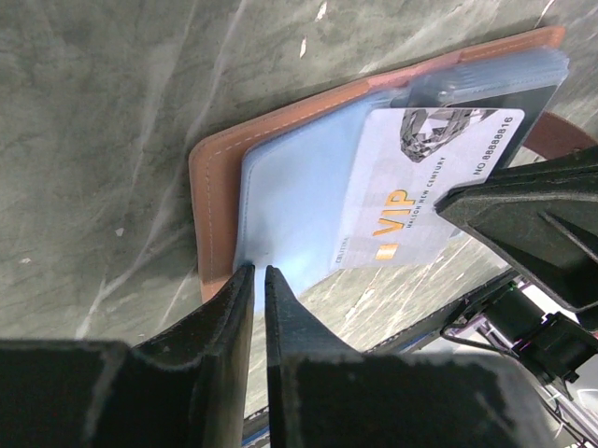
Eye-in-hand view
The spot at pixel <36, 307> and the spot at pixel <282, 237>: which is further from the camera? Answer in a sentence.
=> The spot at pixel <282, 237> is farther.
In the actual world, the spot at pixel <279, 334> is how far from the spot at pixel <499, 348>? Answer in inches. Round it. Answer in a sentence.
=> That's roughly 23 inches.
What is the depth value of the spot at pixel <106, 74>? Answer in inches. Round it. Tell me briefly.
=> Estimated at 3 inches.
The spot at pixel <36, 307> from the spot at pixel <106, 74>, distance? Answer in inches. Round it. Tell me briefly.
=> Looks like 3 inches.
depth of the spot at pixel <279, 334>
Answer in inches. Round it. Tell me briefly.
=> 3 inches from the camera.
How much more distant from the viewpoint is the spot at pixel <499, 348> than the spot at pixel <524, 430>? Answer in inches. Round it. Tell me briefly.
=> 21 inches more distance.
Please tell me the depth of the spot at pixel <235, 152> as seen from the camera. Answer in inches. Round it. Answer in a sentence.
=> The camera is 4 inches from the spot at pixel <235, 152>.
